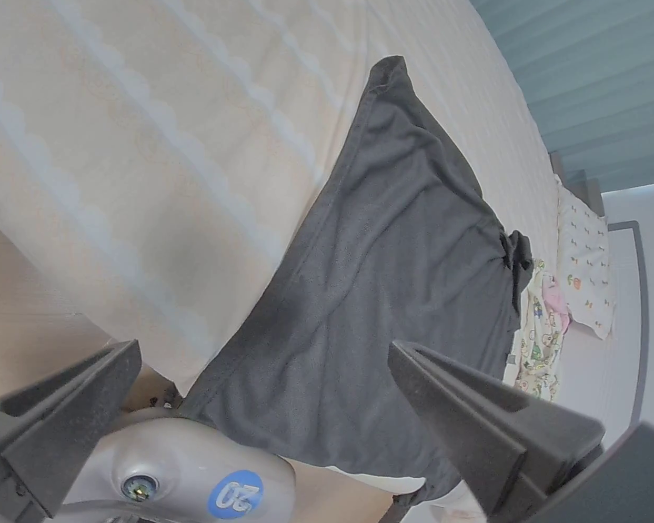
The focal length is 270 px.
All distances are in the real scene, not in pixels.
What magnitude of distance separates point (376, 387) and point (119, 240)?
0.835ft

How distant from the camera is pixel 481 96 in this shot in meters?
0.537

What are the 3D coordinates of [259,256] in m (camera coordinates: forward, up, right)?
(0.188, 0.003, -0.047)

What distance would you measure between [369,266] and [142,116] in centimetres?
21.9

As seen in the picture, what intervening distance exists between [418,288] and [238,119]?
9.75 inches

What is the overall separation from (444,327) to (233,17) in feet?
1.339

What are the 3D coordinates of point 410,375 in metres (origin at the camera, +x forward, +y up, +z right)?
(0.092, -0.039, 0.029)

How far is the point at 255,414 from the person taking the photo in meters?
0.189

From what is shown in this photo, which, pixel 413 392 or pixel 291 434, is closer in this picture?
pixel 413 392

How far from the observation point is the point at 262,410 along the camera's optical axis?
191 mm

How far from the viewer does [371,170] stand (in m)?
0.256

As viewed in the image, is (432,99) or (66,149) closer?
(66,149)

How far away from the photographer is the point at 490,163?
50.7 centimetres

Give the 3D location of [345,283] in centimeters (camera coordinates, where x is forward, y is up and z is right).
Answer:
(22.8, -1.8, 1.5)

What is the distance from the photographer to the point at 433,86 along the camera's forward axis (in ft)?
1.230

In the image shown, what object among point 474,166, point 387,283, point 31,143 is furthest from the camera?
point 474,166

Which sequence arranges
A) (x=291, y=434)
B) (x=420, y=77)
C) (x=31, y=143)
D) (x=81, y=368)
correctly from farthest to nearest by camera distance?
(x=420, y=77)
(x=291, y=434)
(x=31, y=143)
(x=81, y=368)

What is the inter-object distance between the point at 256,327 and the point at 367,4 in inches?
16.92

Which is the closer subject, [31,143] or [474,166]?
[31,143]

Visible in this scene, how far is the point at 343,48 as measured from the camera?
0.246m

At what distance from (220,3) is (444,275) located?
38.0cm

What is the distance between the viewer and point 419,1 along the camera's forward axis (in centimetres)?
41.1

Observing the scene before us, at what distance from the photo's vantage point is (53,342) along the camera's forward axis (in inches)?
14.47
